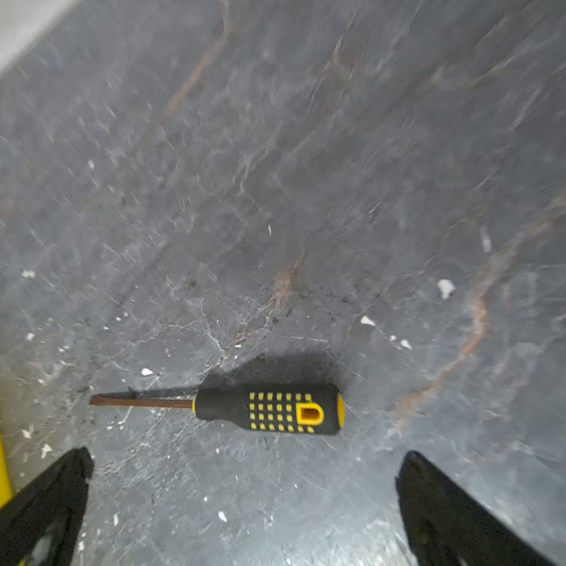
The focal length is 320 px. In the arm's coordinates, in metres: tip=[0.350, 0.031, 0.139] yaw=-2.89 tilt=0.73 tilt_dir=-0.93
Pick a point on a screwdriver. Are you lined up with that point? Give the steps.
Screwdriver: at (306, 409)
Spot straight below the gripper: (295, 409)
Error right in the image ≈ 0.006 m
Error up in the image ≈ -0.001 m
Image right, in the arm's axes = (cos(yaw), sin(yaw)) = (cos(-2.89), sin(-2.89)) = (-0.969, -0.249)
Image up, in the arm's axes = (-sin(yaw), cos(yaw)) = (0.249, -0.969)
Move = error right × image right + error up × image up = 0.006 × (-0.969, -0.249) + (-0.001) × (0.249, -0.969) = (-0.006, -0.001) m
Goal = tip + move = (0.350, 0.031) + (-0.006, -0.001) = (0.344, 0.030) m
Length of the move = √((-0.006)² + (-0.001)²) = 0.006 m
Lined up (within 0.02 m)? 0.006 < 0.02, so yes
